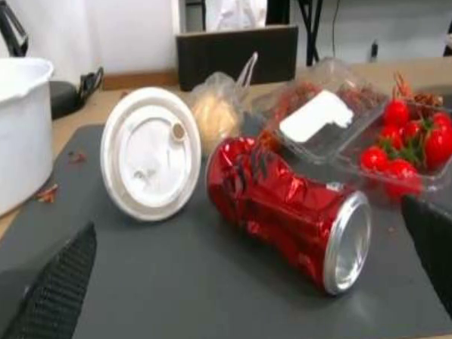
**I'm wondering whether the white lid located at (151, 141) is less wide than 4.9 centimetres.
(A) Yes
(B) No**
(B)

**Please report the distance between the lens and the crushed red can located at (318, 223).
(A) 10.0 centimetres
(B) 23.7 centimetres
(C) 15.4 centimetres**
(B)

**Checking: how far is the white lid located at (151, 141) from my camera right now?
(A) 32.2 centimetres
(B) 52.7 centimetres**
(A)

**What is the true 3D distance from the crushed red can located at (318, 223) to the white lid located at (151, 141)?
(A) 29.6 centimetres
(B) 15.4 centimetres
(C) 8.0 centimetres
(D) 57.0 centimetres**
(B)

